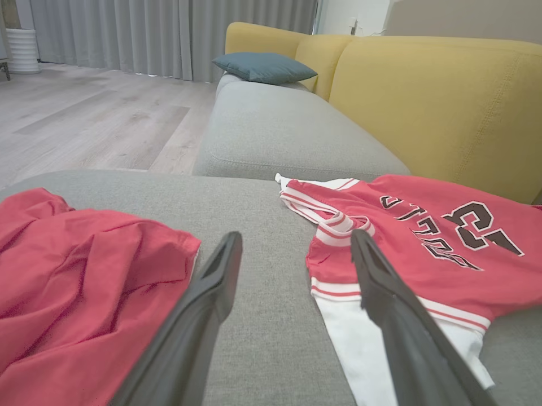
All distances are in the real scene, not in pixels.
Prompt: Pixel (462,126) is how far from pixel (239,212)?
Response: Looks like 23.1 in.

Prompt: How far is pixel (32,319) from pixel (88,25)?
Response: ~157.2 in

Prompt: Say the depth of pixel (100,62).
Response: I'd say 129.5 in.

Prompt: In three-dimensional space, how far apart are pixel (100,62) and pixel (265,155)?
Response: Roughly 141.4 in.

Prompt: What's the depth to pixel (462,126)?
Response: Depth: 24.0 in.

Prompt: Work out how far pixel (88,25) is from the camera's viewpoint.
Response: Roughly 122.3 in from the viewpoint.

